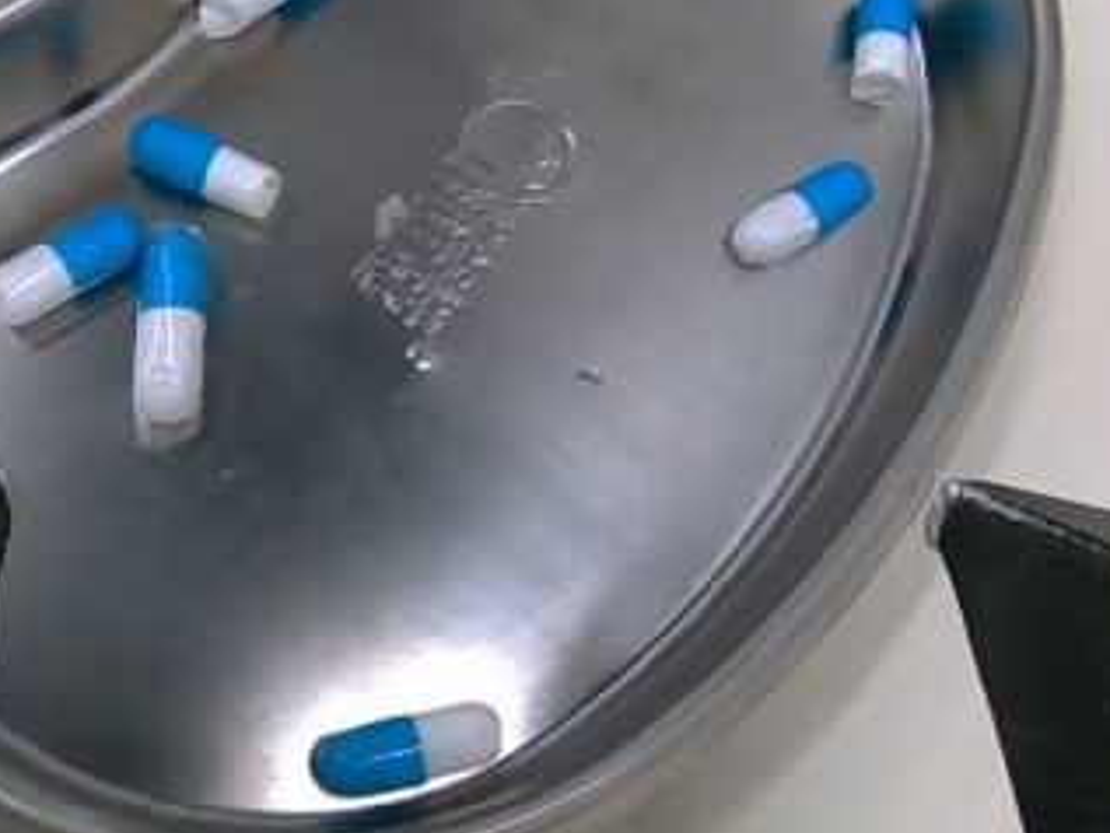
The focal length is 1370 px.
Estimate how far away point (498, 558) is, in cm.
16.2
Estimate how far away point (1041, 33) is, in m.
0.17
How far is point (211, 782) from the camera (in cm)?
14.6
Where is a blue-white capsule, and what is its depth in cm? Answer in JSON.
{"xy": [393, 754], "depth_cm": 14.6}
